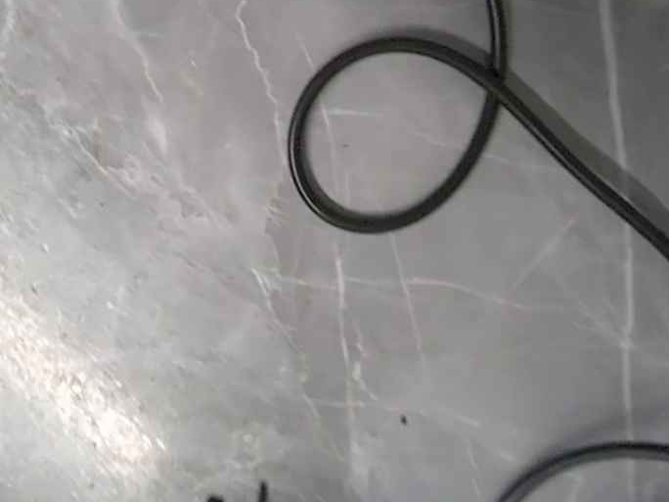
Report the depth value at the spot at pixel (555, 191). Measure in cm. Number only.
23
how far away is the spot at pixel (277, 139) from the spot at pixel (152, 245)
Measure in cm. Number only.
6
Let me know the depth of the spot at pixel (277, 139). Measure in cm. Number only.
22
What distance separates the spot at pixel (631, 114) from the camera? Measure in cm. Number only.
23
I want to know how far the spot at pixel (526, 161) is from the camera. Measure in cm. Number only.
23
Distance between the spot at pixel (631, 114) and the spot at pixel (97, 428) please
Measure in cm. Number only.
21
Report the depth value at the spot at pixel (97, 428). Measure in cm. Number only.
24
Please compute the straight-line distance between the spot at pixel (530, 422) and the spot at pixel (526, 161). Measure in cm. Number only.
8
